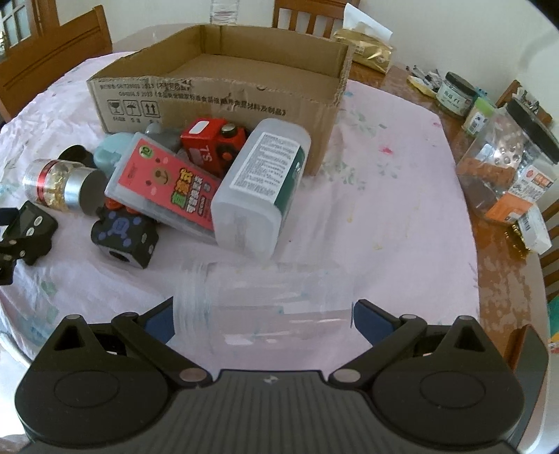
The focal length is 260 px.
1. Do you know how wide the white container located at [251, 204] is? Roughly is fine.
approx. 4 centimetres
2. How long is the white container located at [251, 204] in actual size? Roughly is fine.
approx. 10 centimetres
